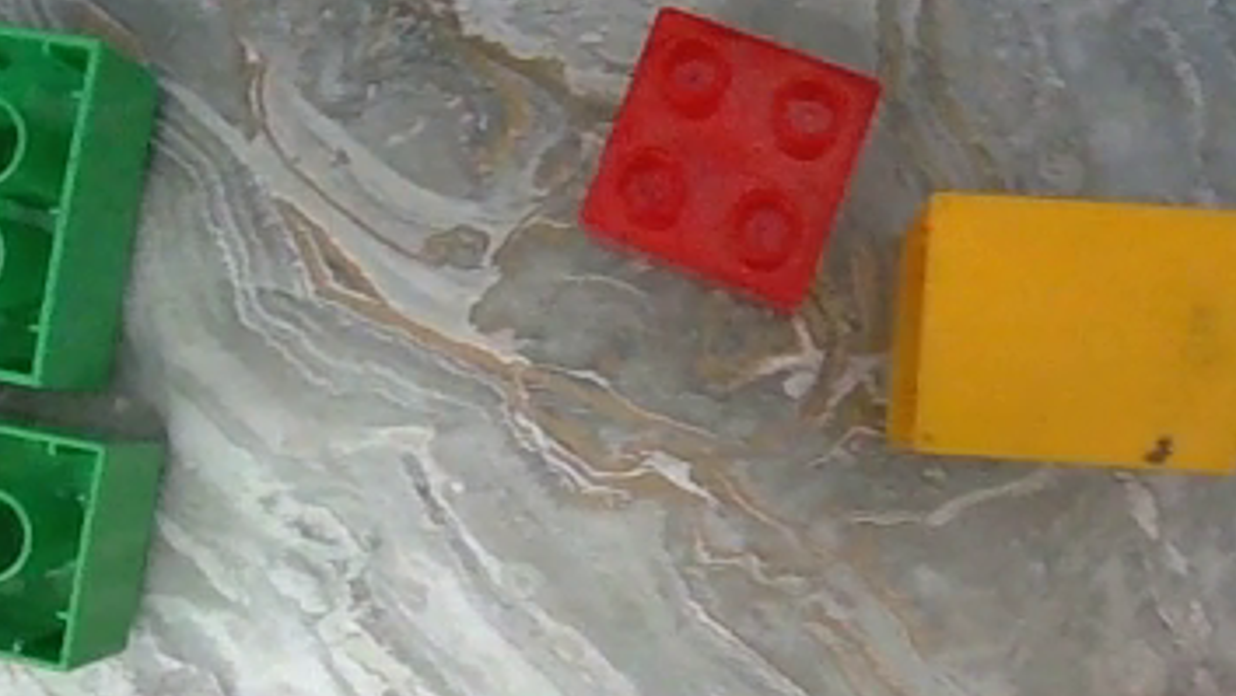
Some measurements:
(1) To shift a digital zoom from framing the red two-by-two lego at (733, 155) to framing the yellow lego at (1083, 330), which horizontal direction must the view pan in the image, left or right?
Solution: right
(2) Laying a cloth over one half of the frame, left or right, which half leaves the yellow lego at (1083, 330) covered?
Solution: right
